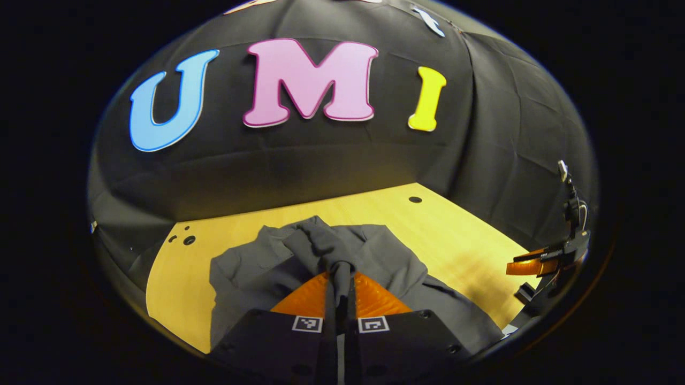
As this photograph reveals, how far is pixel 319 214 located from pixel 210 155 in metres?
0.403

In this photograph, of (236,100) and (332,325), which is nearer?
(332,325)

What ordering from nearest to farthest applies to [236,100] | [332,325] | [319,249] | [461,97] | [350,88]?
[332,325]
[319,249]
[236,100]
[350,88]
[461,97]

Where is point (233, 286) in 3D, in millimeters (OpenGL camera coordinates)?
(-228, -216, -259)

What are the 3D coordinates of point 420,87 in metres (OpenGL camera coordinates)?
(0.267, 0.418, -0.421)

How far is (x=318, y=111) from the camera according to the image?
15.68 inches

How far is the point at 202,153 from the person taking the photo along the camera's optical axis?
343mm

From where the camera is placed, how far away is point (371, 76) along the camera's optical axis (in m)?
0.367

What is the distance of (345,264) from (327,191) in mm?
488

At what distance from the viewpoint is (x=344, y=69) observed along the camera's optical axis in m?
0.336

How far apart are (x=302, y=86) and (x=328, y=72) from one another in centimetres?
8.1

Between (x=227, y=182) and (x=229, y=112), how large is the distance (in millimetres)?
243

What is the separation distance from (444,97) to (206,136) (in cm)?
81.1

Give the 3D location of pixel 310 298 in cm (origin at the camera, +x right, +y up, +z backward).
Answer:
(-2.0, -7.3, -8.8)

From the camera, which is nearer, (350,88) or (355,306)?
(355,306)

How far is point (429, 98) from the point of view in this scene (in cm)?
45.5

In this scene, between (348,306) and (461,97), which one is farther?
(461,97)

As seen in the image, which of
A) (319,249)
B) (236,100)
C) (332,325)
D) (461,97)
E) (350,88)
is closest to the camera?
(332,325)

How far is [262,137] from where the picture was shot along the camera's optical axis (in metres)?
0.393

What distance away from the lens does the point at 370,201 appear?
620 millimetres

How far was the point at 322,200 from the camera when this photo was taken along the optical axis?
25.03 inches

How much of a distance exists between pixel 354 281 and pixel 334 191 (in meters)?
0.518

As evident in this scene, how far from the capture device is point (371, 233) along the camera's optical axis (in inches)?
17.11
